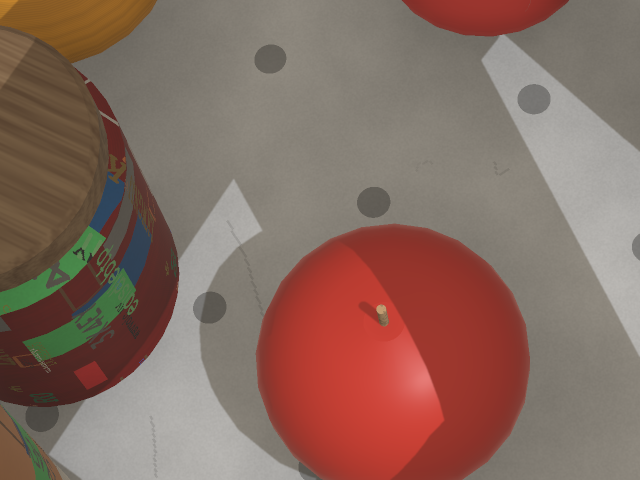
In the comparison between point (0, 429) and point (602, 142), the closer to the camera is point (0, 429).
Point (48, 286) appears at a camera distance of 49.5 cm.
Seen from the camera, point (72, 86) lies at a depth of 49.3 cm.
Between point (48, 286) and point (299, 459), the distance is 8.7 cm.
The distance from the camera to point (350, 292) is 51.0 cm.
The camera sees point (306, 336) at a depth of 51.0 cm.
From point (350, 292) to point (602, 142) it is 11.9 cm.
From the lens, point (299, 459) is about 53.1 cm away.
